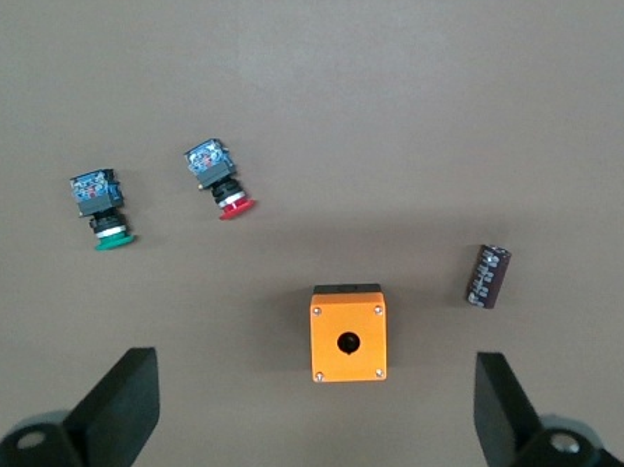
- Still short of the orange box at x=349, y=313 after the jaws advance 6.2 in straight ahead?
- Yes
